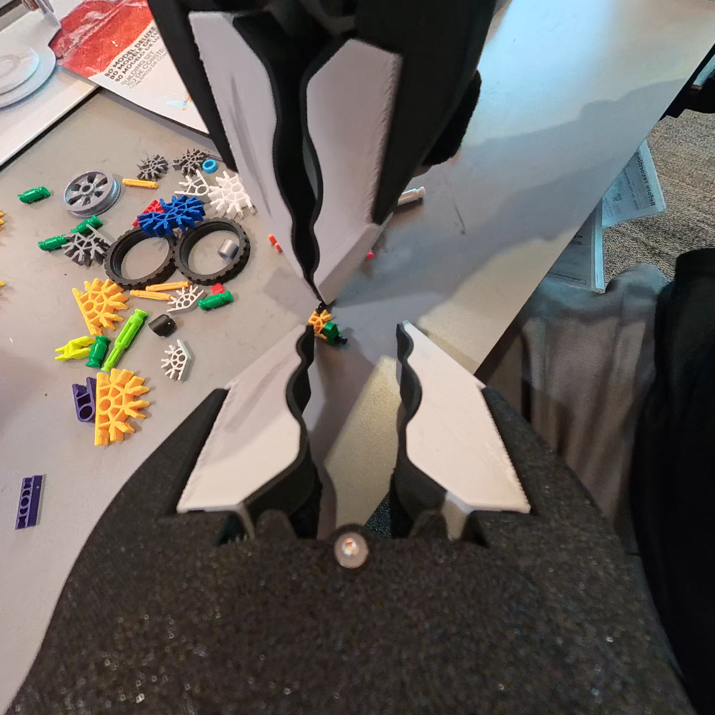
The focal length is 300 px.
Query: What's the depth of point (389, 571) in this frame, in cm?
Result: 4.9 centimeters.
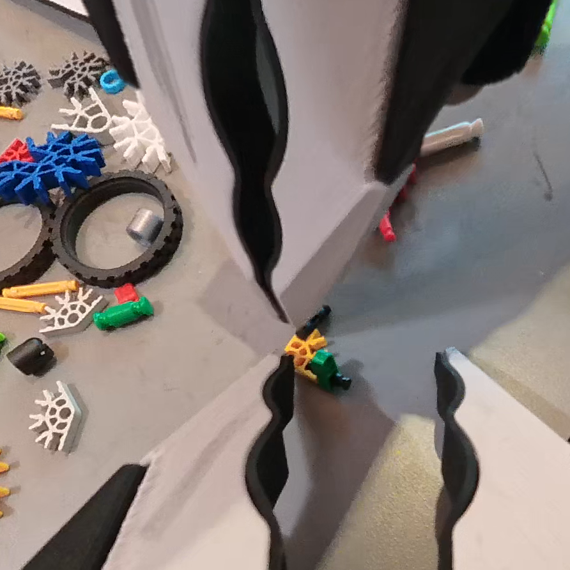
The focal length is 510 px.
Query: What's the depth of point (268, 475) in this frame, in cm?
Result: 9.7 centimeters.
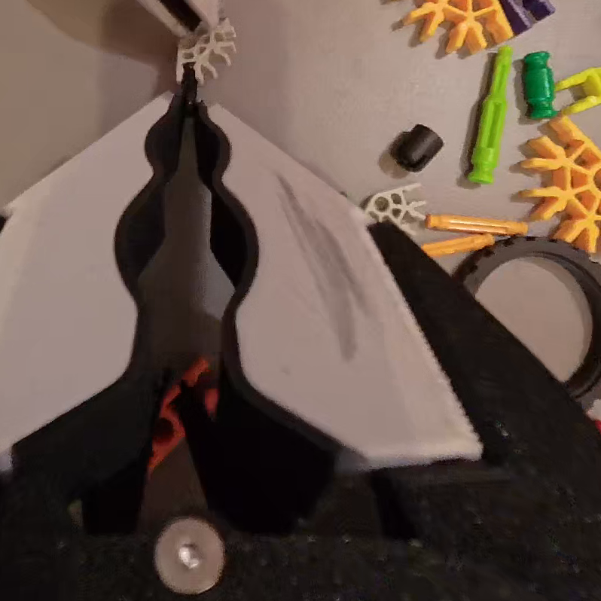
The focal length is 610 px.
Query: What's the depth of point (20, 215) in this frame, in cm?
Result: 8.9 centimeters.
